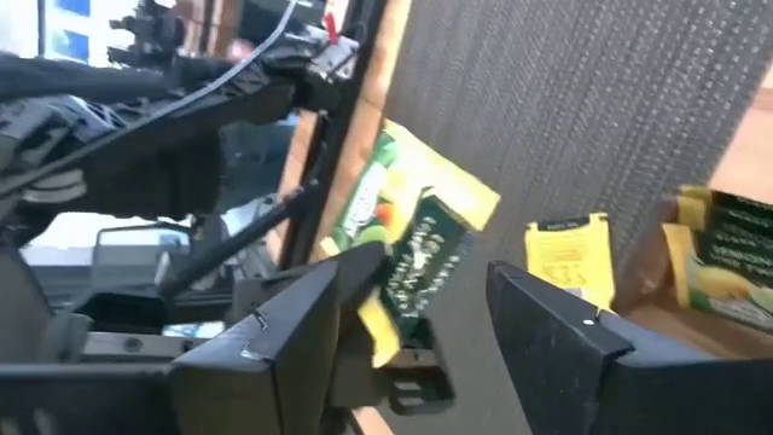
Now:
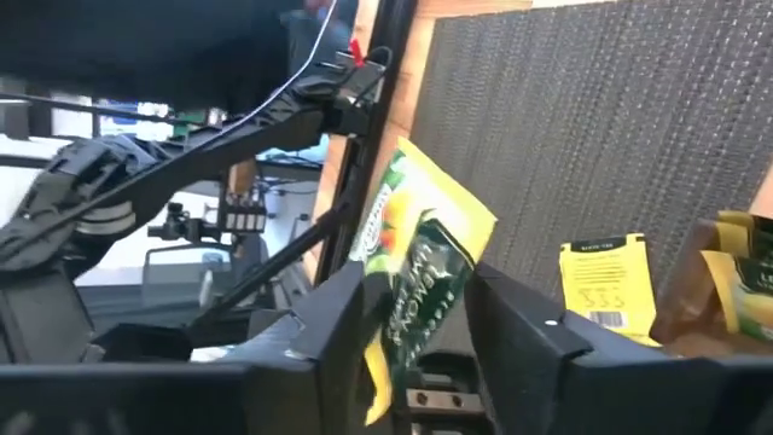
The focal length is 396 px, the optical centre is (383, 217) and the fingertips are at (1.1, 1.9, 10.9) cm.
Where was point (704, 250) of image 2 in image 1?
[665, 223]
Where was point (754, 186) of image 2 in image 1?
[709, 168]
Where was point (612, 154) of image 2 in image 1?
[581, 135]
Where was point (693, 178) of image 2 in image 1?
[656, 160]
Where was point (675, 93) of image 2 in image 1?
[643, 78]
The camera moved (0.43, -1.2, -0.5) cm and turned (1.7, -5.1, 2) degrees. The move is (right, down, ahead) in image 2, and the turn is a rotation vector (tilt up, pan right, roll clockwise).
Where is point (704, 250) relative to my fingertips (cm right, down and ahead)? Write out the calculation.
In image 1: (665, 223)
Lens distortion: small
Without the rotation = (665, 223) rotated by (-1.7, 5.1, -2) degrees = (722, 224)
Disparity in y = 224 - 250 = -26 px
Pixels from centre = 224 - 217 = 7 px
Depth = (focal length · move down - pixels from centre · move ahead) / disparity = (396 · (-1.2) - 7 · (-0.5)) / (-26) = (-475.2 - (-3.5)) / (-26) = -471.7 / (-26) = 18.1 cm
Right of the camera ≈ 14.9 cm
Down from the camera ≈ 1.6 cm
Offset = (right, down, depth) - fingertips = (14.9, 1.6, 18.1) - (1.1, 1.9, 10.9) = (13.8, -0.3, 7.2) cm
Between the fingers? no
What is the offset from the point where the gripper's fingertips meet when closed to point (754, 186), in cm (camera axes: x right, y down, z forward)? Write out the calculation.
In image 1: (709, 168)
Lens distortion: small
Without the rotation = (709, 168) rotated by (-1.7, 5.1, -2) degrees = (770, 163)
Disparity in y = 163 - 186 = -23 px
Pixels from centre = 163 - 217 = -54 px
Depth = (focal length · move down - pixels from centre · move ahead) / disparity = (396 · (-1.2) - (-54) · (-0.5)) / (-23) = (-475.2 - 27) / (-23) = -502.2 / (-23) = 21.8 cm
Right of the camera ≈ 20.8 cm
Down from the camera ≈ -1.7 cm
Offset = (right, down, depth) - fingertips = (20.8, -1.7, 21.8) - (1.1, 1.9, 10.9) = (19.7, -3.6, 10.9) cm
Between the fingers? no
